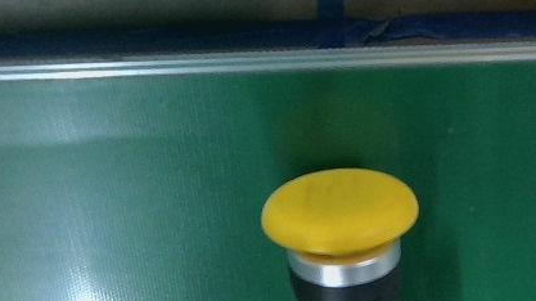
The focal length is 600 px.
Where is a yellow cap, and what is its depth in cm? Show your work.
Pixel: (334, 212)
Endpoints: (262, 212), (417, 212)
Size in the image = 417 − 262 = 155 px
Real size ≈ 4.1 cm
Distance from the camera = focal length × real size ÷ size in the image = 600 × 4.1 ÷ 155 = 15.9 cm
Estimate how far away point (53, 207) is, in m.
0.172
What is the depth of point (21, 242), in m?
0.176
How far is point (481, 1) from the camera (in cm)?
22.0
